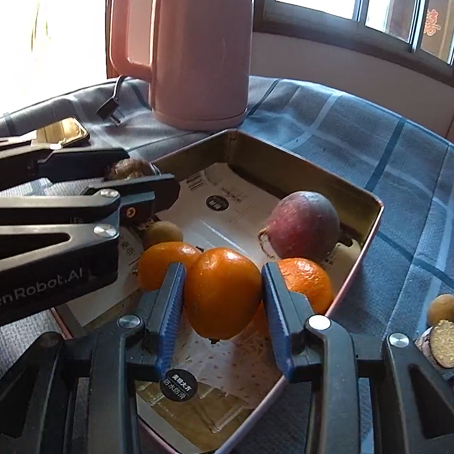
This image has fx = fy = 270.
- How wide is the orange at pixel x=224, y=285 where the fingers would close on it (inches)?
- approximately 1.3 in
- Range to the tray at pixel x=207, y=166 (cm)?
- approximately 24.7 cm
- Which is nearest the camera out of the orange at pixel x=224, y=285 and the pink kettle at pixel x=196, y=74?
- the orange
